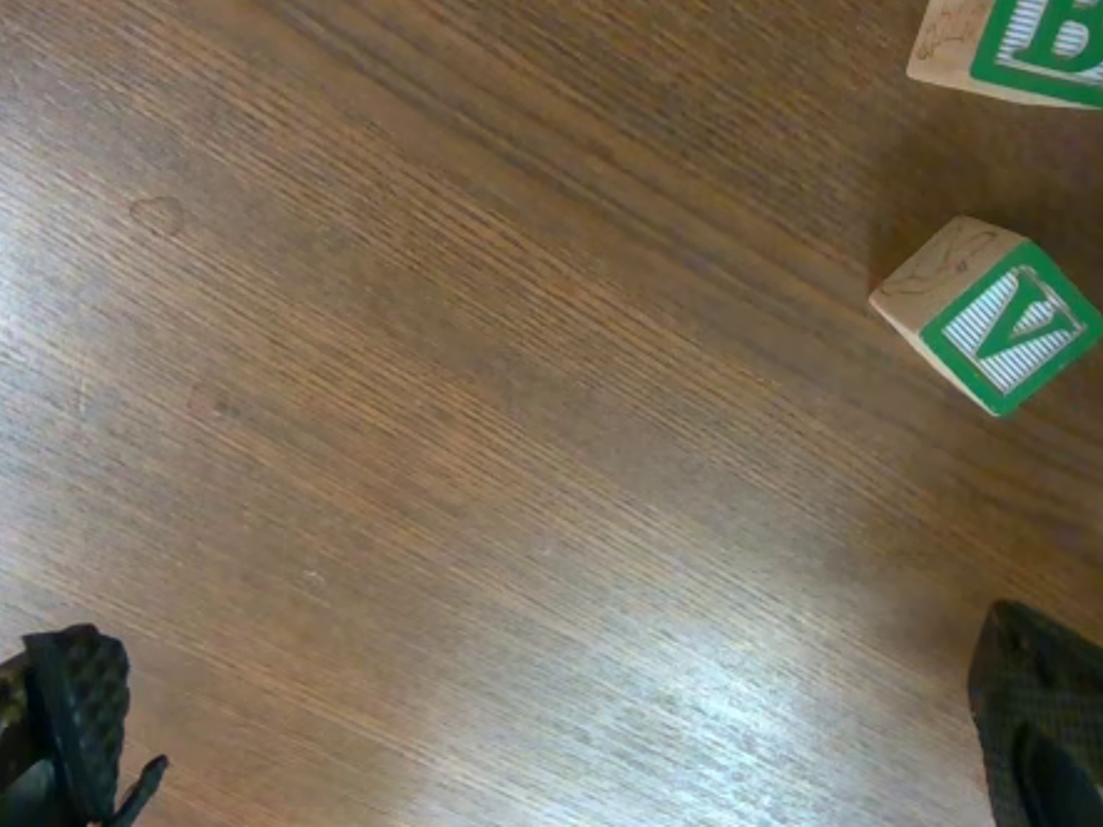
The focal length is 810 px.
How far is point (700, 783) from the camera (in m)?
0.26
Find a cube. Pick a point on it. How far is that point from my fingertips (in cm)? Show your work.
Where the fingertips would meet: at (516, 666), depth ≈ 9.5 cm
Cube: at (979, 300), depth ≈ 17.1 cm
Ahead = object depth - fingertip depth = 17.1 - 9.5 = 7.6 cm
Right of the fingertips ≈ 9.8 cm
Down from the fingertips ≈ -5.1 cm
Distance = √(ahead² + right² + down²) = √(7.6² + 9.8² + (-5.1)²) = 13.4 cm
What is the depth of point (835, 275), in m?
0.20
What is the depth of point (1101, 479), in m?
0.22
